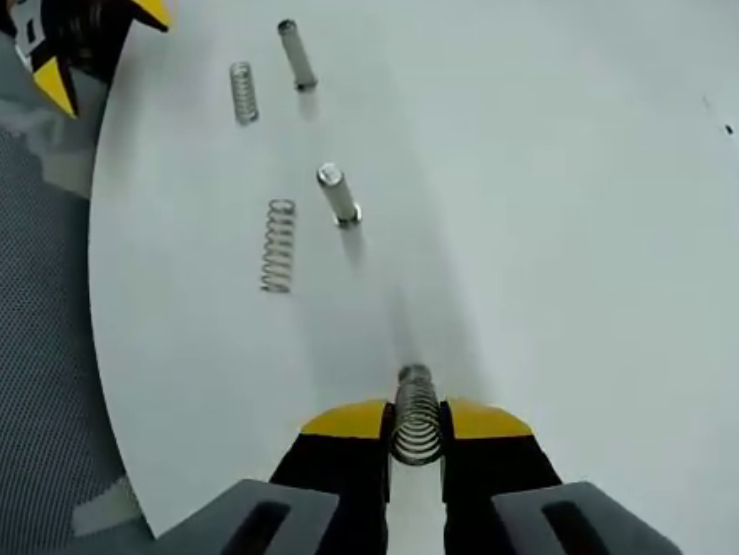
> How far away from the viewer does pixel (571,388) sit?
The depth is 176 mm.
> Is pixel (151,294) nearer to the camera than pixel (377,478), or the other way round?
Pixel (377,478) sits closer.
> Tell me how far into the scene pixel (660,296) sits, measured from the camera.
That's 178 mm.
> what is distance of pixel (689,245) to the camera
181 mm or so.
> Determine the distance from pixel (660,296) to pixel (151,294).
They're about 337 mm apart.
